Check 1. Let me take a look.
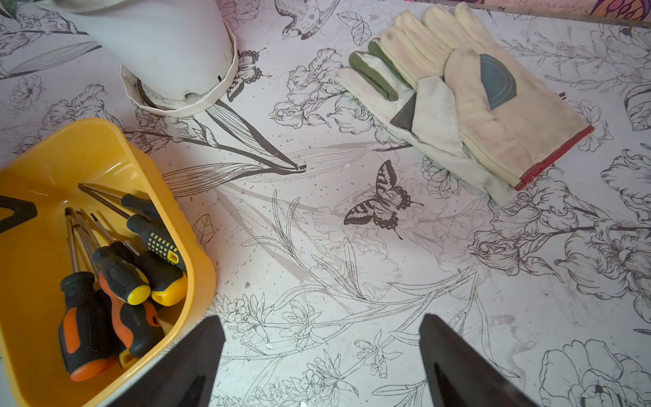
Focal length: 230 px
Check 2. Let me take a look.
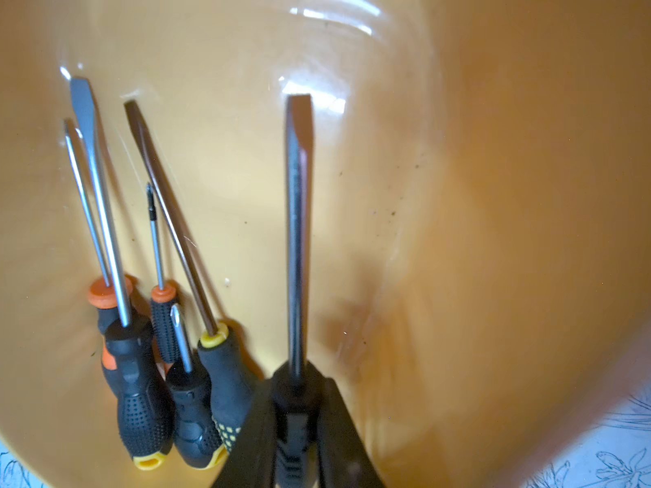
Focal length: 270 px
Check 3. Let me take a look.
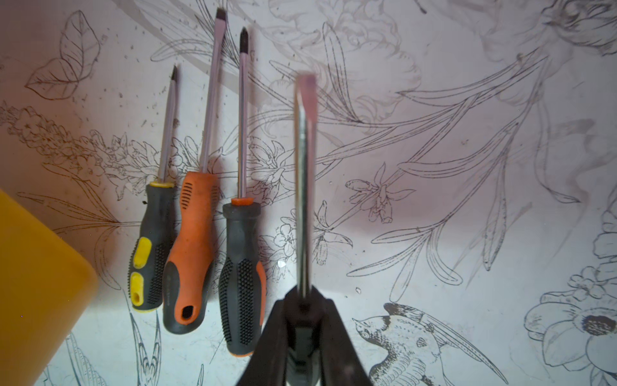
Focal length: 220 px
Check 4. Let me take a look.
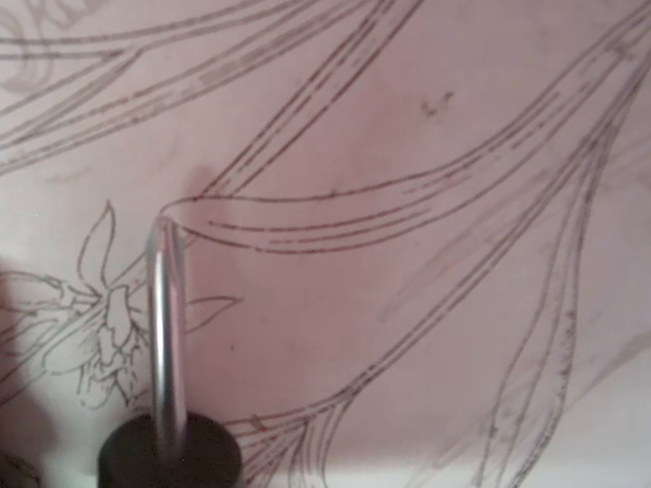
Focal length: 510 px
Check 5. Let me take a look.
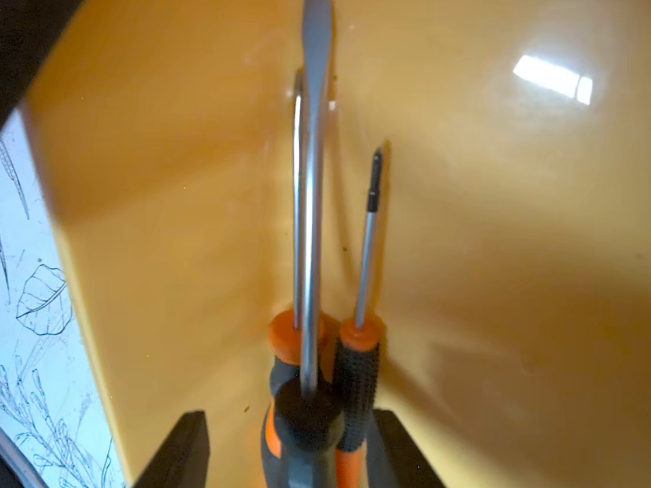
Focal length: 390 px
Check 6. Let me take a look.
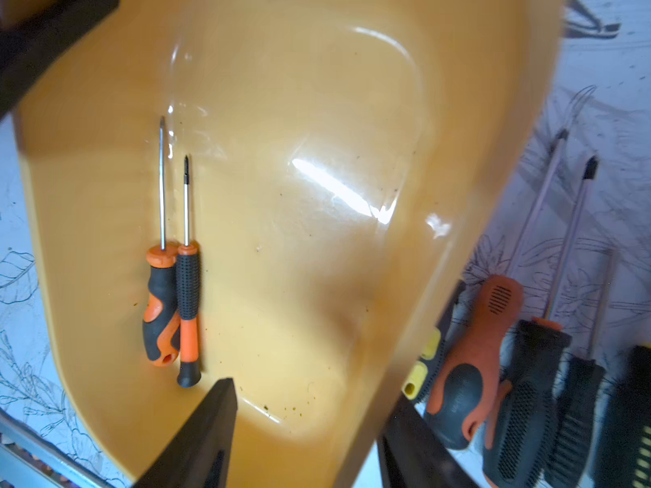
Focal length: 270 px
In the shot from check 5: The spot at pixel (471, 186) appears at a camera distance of 0.09 m.
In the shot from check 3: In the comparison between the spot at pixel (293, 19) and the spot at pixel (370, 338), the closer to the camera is the spot at pixel (293, 19).
